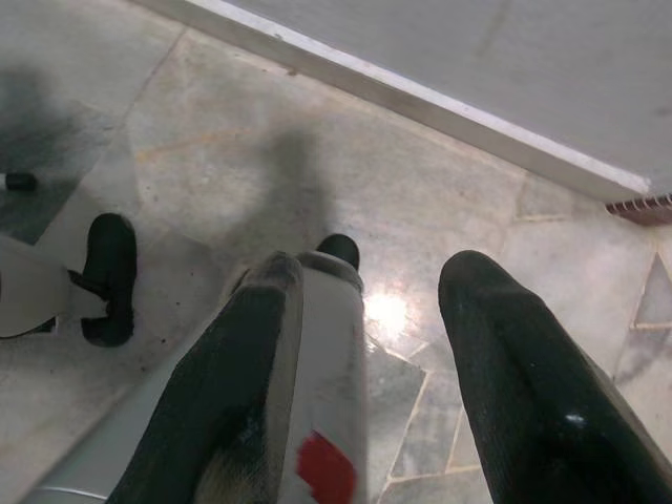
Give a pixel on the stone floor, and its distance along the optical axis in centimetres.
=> (441, 177), 63.6 cm
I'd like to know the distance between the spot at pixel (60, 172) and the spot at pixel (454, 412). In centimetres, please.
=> 69.9 cm
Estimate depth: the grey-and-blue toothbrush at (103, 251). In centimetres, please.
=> not visible
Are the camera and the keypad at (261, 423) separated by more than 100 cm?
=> not in view
